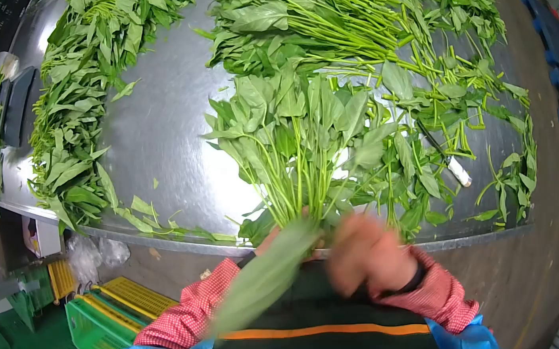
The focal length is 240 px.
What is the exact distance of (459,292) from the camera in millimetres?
237

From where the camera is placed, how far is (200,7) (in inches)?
19.37

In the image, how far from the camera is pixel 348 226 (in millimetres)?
218

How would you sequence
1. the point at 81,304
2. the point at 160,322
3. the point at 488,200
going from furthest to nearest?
1. the point at 81,304
2. the point at 488,200
3. the point at 160,322

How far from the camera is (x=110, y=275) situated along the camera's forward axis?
139.7 centimetres

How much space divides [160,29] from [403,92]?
0.611 m

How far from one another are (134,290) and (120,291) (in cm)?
11.4

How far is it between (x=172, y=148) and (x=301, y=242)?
0.389 meters

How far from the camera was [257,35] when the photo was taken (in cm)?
44.5

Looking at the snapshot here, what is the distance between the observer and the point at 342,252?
22.1cm

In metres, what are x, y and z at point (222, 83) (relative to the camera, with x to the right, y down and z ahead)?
(-0.120, -0.195, 0.484)

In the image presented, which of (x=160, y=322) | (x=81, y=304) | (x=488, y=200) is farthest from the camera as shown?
(x=81, y=304)

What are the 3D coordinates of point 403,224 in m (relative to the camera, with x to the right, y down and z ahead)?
(0.257, 0.104, 0.450)

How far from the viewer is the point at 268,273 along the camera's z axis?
0.211 meters

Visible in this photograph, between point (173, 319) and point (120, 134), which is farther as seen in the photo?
point (120, 134)

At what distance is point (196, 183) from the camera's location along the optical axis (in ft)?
1.601

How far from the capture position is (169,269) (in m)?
1.324

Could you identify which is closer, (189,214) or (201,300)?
(201,300)

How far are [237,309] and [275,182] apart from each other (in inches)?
8.99

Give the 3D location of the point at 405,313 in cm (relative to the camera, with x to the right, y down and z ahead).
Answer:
(15.0, 16.4, 22.3)

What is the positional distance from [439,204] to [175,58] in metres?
0.697

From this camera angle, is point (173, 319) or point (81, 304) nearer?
point (173, 319)

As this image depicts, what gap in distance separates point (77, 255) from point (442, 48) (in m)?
2.423
